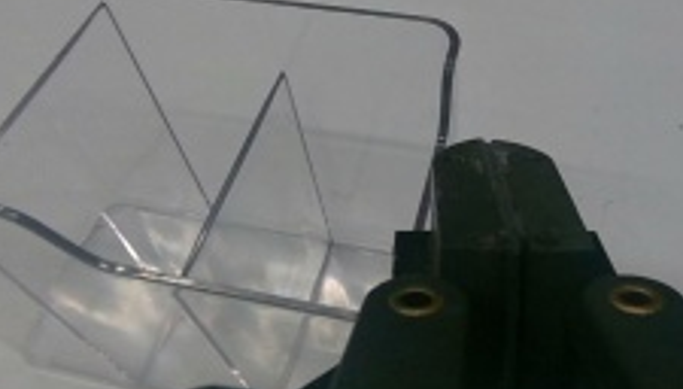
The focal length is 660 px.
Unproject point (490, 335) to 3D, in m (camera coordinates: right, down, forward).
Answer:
(0.018, 0.017, 0.079)

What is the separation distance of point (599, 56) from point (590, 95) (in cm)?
2.3

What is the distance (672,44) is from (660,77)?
2.1cm

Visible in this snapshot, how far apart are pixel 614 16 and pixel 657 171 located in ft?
0.274

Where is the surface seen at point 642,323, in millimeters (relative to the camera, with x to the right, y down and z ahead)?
(30, 13, 64)

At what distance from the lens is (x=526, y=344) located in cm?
7.8

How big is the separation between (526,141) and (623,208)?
0.044 meters

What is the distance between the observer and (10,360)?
0.221m

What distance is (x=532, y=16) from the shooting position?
0.278 m

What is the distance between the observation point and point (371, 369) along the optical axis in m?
0.063

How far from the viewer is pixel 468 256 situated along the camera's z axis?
7.7cm

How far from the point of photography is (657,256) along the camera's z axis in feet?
0.681

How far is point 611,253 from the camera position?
21.0 centimetres

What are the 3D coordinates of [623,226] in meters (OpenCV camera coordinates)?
(0.096, 0.011, 0.216)

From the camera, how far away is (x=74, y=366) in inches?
8.36

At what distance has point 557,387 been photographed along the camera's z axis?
7.7cm

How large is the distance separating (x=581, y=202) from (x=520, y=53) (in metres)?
0.076
